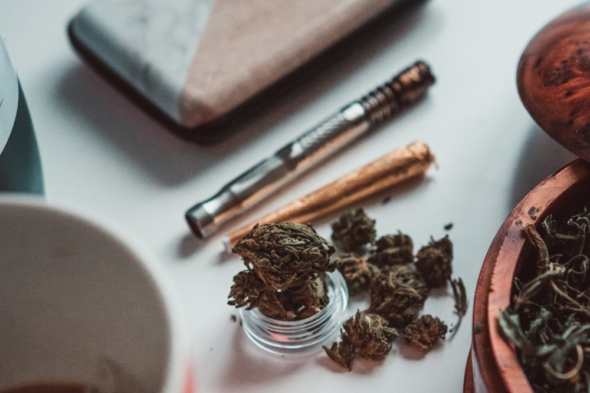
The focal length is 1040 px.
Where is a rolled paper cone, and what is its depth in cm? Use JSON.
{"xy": [350, 187], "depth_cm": 33.6}
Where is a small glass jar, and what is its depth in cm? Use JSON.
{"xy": [300, 329], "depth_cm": 29.9}
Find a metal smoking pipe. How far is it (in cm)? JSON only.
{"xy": [310, 149], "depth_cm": 34.5}
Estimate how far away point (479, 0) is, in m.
0.402
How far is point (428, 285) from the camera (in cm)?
31.2
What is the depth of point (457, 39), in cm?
38.7
